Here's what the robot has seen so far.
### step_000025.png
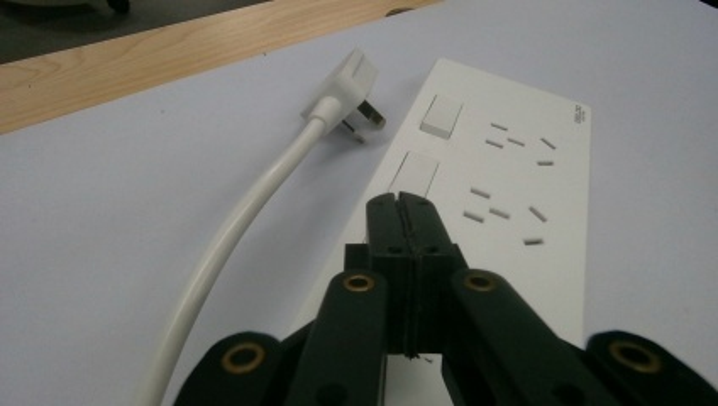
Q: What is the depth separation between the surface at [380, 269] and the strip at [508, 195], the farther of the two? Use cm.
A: 6.8 cm, approximately.
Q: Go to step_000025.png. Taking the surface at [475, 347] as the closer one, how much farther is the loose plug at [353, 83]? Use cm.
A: Estimated 10.0 cm.
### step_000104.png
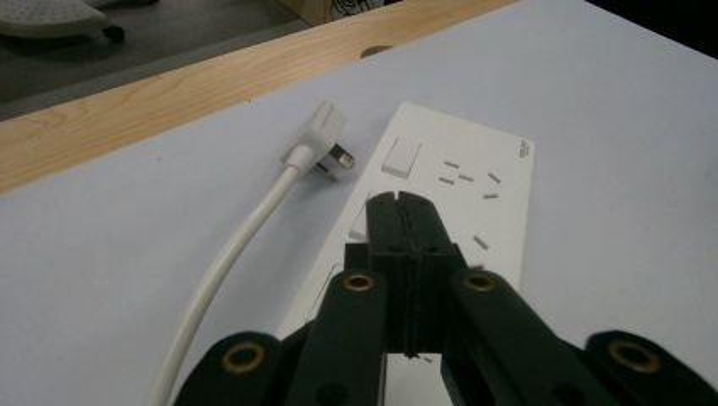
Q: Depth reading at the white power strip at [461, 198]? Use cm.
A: Depth: 18.4 cm.
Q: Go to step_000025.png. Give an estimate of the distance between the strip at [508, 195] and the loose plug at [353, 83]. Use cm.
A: ~8.1 cm
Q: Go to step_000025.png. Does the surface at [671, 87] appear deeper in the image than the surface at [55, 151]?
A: Yes
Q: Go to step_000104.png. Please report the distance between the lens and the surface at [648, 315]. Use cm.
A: Depth: 17.9 cm.
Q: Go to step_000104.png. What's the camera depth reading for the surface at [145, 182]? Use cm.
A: That's 20.5 cm.
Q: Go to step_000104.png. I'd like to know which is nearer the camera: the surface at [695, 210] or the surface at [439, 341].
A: The surface at [439, 341].
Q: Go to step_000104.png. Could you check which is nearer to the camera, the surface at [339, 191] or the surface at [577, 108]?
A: Closer: the surface at [339, 191]
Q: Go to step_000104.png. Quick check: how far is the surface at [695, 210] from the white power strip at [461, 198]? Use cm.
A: I'd say 16.3 cm.
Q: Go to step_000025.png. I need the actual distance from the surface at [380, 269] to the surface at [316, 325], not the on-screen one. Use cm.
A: Close to 2.3 cm.
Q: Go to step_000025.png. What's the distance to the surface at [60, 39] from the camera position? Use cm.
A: Around 126.3 cm.
